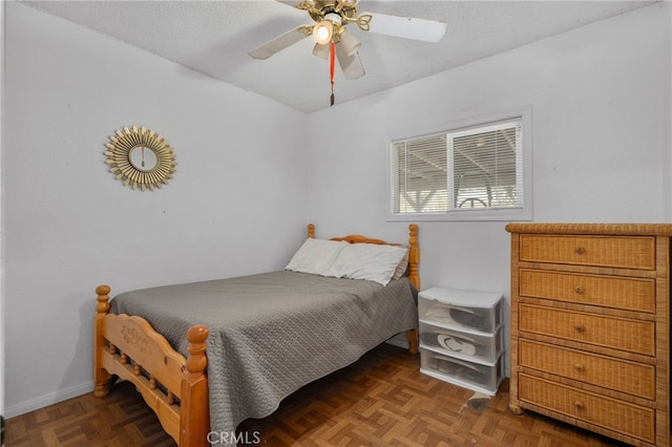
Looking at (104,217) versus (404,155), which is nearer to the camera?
(104,217)

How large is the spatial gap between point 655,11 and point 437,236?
1860 millimetres

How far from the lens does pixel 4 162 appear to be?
6.72ft

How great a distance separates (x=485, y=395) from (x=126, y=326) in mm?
2168

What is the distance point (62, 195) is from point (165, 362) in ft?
4.38

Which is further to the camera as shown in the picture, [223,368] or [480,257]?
[480,257]

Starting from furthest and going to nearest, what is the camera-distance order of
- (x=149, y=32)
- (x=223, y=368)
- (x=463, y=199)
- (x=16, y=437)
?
(x=463, y=199) > (x=149, y=32) > (x=16, y=437) > (x=223, y=368)

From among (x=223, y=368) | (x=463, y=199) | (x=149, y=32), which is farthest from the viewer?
(x=463, y=199)

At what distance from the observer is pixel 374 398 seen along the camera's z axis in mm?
2248

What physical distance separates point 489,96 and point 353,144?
128 cm

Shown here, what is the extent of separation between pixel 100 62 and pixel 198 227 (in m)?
1.28

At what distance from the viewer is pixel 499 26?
7.51 feet

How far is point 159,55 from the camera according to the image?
263 cm

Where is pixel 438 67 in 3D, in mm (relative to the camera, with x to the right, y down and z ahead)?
(798, -1216, 2814)

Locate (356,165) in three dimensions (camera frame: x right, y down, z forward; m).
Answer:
(0.20, -0.56, 3.44)

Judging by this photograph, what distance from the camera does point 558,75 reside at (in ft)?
7.73

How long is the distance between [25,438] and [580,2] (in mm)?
3855

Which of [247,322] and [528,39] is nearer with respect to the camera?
[247,322]

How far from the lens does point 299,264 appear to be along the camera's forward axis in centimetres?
327

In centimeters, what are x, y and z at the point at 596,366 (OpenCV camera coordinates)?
(132, 72, 182)

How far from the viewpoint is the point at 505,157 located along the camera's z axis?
8.63 feet

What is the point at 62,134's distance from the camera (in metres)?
2.22

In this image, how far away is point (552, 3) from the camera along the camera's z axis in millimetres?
2084
